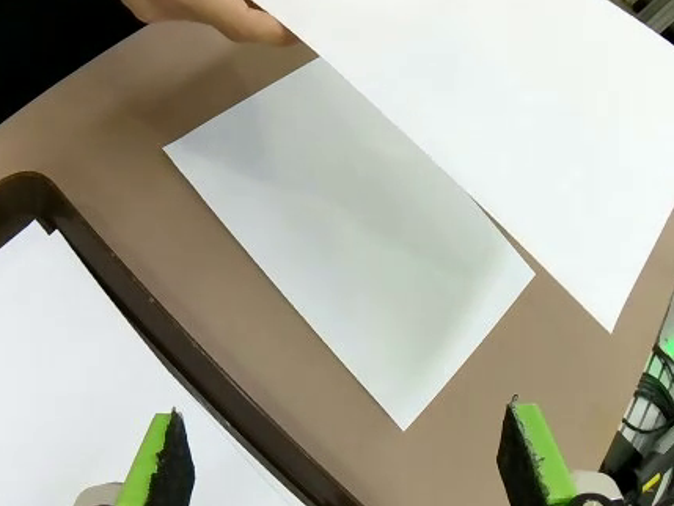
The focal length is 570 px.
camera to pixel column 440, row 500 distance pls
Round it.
42 cm

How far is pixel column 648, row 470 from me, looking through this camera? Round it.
63 cm

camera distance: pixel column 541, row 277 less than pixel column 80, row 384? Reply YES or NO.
NO

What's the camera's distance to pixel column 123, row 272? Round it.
37 cm

